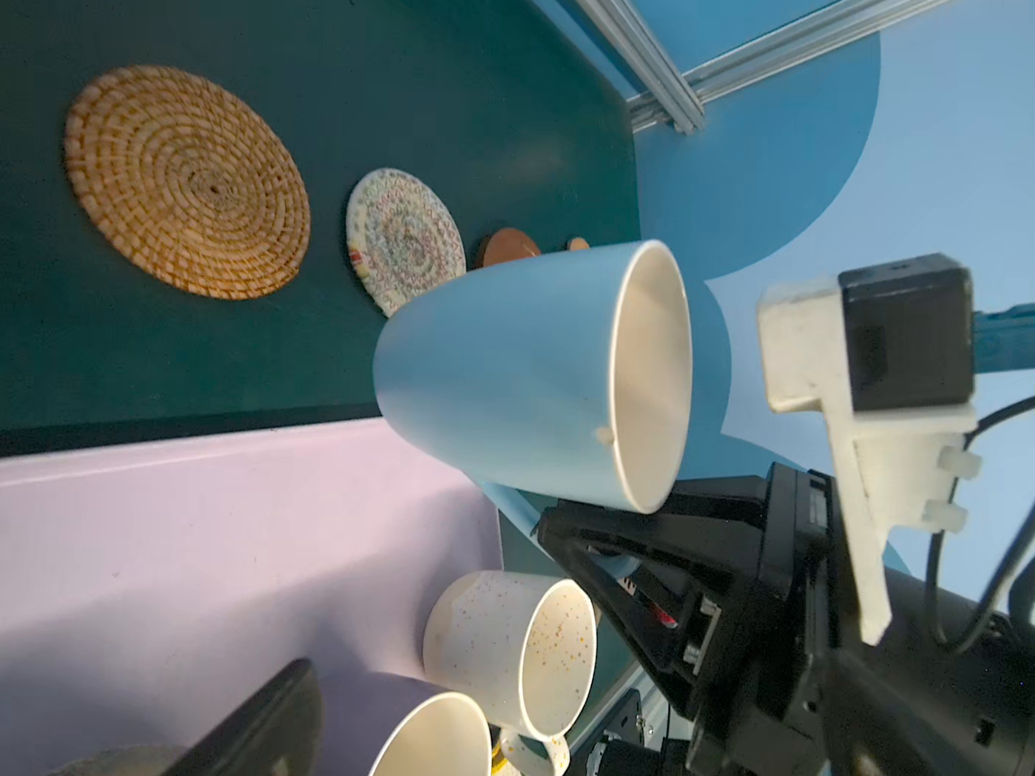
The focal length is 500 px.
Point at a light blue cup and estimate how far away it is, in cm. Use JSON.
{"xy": [531, 373], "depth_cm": 14.4}
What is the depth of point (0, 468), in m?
0.186
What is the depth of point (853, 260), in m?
0.633
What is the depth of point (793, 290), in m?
0.130
